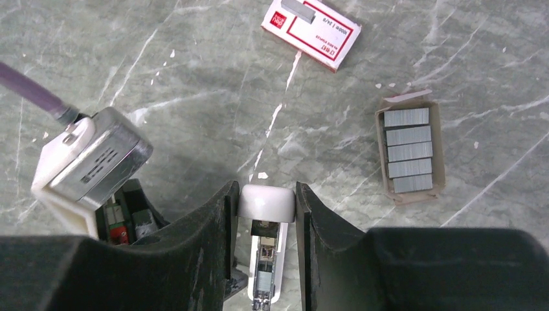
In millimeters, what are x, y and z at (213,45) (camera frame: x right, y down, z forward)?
(-55, -91, 234)

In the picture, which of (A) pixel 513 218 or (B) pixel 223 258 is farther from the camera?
(A) pixel 513 218

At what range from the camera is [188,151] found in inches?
9.80

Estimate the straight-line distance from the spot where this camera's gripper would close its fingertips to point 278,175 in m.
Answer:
0.096

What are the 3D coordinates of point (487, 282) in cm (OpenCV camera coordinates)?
(2.2, 1.4, 2.9)

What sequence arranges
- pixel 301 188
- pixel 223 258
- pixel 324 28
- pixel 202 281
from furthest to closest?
pixel 324 28 > pixel 301 188 > pixel 223 258 > pixel 202 281

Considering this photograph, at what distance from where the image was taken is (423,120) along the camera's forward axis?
22.1 cm

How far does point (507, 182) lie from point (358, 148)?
0.126 meters

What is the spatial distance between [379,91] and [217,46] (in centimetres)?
13.9

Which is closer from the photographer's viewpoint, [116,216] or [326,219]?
[326,219]

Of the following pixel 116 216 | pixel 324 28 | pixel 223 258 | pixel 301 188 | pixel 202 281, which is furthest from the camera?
pixel 324 28

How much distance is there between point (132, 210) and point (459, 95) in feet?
0.848

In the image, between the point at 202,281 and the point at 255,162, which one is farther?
the point at 255,162

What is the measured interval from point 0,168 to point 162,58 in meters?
0.194

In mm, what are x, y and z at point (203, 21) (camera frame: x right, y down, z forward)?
(-63, -110, 232)

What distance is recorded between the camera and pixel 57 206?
0.125m

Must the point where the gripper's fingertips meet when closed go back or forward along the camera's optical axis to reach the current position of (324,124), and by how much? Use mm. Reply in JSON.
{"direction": "forward", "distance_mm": 86}

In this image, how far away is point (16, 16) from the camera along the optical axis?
9.61 inches

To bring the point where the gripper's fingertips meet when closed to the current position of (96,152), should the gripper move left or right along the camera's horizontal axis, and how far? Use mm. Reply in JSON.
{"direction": "left", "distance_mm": 77}

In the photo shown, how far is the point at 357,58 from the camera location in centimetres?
22.6

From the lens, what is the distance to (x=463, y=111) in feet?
0.737

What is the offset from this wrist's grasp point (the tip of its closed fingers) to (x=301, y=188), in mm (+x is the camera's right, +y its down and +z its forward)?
(16, -2, -12)

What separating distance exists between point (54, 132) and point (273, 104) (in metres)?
0.206

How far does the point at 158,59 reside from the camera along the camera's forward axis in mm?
239

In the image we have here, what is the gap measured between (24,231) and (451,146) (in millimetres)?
405

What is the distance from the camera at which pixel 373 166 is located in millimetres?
237

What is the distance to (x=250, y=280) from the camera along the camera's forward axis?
25.3 cm
